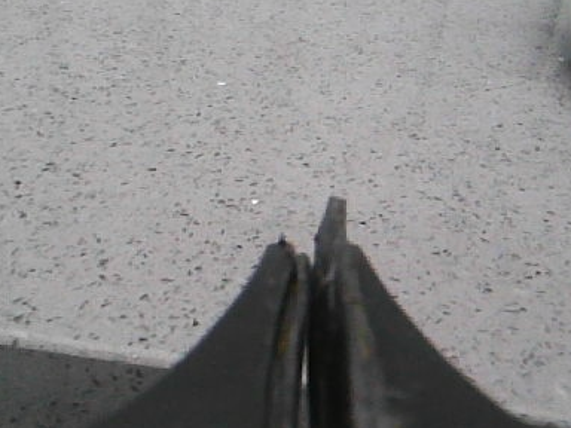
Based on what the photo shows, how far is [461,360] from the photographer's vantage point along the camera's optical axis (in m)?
0.195

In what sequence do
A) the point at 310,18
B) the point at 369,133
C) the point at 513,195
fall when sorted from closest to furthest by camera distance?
the point at 513,195 < the point at 369,133 < the point at 310,18

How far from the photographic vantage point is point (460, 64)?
35.0 centimetres

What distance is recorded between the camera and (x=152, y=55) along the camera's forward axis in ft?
1.086

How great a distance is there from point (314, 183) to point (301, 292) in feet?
0.466

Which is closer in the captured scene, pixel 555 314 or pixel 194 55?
pixel 555 314

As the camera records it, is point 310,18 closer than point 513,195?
No

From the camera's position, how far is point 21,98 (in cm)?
29.0

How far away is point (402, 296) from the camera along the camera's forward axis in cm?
21.3

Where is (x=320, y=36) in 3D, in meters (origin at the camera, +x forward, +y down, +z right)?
(0.365, -0.091, 0.018)

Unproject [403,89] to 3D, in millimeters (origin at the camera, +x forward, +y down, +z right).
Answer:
(322, -56, 53)

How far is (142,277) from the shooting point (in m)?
0.213

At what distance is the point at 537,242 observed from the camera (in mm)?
238

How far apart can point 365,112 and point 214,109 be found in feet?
0.206

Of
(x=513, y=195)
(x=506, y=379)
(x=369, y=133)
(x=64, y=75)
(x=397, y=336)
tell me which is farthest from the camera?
(x=64, y=75)

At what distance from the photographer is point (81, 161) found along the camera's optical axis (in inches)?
10.14

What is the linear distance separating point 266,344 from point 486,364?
0.123 metres

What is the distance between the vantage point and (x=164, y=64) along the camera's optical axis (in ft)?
1.066

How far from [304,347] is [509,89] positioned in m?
0.253

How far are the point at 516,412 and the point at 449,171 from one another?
107 mm

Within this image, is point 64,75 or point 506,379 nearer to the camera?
point 506,379

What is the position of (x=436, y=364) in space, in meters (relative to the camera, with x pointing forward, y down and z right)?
(0.083, 0.017, 0.017)

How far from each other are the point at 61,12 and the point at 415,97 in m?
0.182
